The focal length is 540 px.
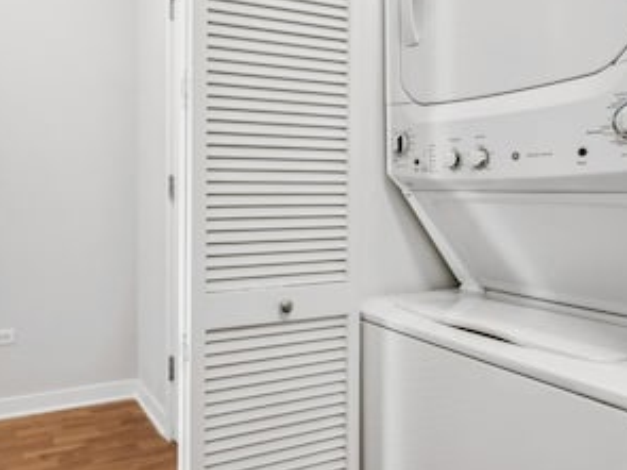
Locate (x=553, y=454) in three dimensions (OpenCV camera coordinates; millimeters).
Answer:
(398, 372, 1070)

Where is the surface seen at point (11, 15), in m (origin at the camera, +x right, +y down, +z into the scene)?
(-1.57, -1.14, 2.46)

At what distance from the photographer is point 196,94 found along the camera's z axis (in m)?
1.14

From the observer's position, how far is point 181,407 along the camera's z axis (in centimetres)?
124

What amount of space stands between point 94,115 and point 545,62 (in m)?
2.36

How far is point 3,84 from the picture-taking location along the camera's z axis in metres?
2.48

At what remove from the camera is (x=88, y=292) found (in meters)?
2.84

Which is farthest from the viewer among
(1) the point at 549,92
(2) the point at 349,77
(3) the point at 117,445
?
(3) the point at 117,445

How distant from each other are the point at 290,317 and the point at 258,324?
8 centimetres

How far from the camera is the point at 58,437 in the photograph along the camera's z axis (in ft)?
8.14

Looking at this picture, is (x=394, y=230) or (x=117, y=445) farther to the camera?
(x=117, y=445)

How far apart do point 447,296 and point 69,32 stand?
2.33 m

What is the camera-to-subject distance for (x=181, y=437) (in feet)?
4.04

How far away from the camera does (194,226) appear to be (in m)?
1.17

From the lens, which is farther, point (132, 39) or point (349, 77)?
point (132, 39)

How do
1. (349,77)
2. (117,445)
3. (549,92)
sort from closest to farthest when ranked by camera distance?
(549,92) < (349,77) < (117,445)

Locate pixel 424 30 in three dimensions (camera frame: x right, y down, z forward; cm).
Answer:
(27, -53, 139)

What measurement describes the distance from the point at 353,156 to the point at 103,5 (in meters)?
2.11

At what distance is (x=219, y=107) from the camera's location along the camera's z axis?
1.18 meters

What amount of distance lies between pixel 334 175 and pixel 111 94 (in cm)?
197

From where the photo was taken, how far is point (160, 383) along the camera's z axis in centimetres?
267

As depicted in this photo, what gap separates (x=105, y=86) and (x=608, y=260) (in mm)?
2501

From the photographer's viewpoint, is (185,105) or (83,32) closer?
(185,105)
